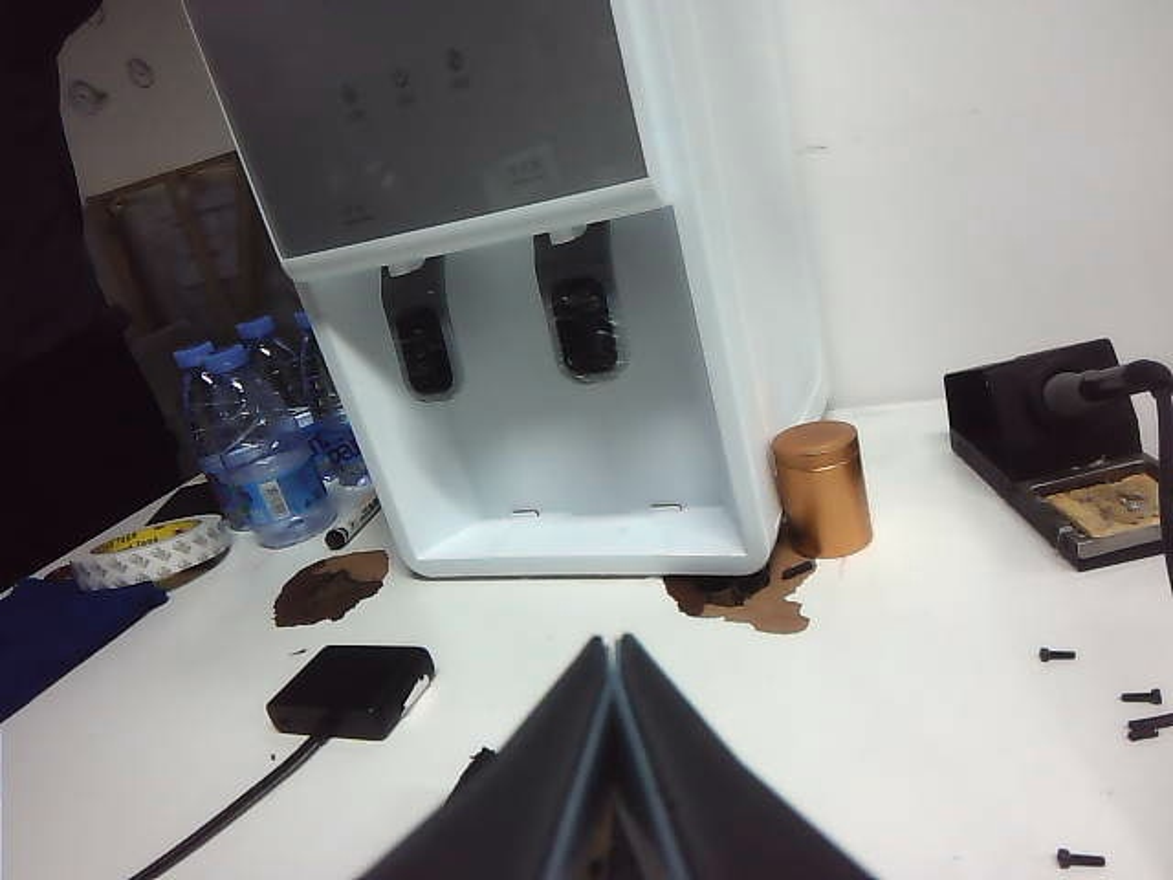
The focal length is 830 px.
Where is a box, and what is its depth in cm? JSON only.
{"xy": [350, 690], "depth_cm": 42.1}
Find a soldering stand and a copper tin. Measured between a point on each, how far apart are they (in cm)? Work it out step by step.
Soldering stand: at (1052, 450), depth ≈ 45.4 cm
Copper tin: at (818, 488), depth ≈ 44.7 cm
Offset in the image plane ≈ 13.0 cm
Depth offset = 45.4 − 44.7 = 0.7 cm
Straight-line distance = √(offset in the image plane² + depth offset²) = √(13.0² + 0.7²) = 13.0 cm
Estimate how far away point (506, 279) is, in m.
0.464
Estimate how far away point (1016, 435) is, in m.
0.454
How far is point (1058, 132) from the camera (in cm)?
52.6
